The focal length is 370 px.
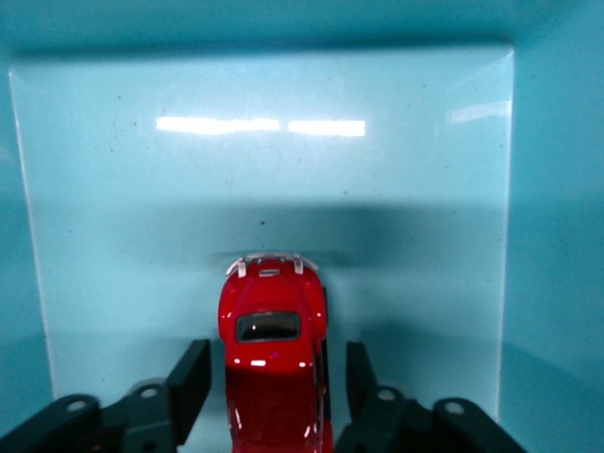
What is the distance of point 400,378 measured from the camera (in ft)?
0.563

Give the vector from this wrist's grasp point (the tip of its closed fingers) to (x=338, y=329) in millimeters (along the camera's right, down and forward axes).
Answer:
(27, -13, 5)

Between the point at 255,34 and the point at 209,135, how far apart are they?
0.146 feet

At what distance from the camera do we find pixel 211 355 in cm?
17.2

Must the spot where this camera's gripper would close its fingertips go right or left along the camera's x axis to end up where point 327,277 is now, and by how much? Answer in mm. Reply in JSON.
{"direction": "right", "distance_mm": 21}

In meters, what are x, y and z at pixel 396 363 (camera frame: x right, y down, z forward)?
(0.043, 0.064, 0.171)

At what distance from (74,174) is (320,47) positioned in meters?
0.120

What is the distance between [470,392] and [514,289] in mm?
55

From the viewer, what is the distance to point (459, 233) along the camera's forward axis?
0.161 metres

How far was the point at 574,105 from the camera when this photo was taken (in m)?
0.120

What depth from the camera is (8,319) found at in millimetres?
158

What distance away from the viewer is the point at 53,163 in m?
0.160

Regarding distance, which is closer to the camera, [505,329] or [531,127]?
[531,127]

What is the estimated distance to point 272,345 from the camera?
0.429ft

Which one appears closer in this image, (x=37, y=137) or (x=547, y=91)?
(x=547, y=91)

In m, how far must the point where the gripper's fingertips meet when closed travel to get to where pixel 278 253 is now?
0.048

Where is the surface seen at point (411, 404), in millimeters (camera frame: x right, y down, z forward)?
(34, 56, 116)

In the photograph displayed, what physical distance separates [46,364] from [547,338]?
0.220m

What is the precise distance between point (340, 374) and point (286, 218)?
0.256 feet

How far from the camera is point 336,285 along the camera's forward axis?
16.6cm

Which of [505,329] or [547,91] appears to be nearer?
[547,91]

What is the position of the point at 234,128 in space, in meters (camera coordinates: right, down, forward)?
(-0.030, -0.043, 0.157)

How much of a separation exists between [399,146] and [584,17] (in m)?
0.071

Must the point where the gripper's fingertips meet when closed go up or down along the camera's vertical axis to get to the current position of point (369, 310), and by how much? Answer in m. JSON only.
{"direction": "up", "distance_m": 0.022}

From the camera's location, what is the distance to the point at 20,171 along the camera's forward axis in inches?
6.33
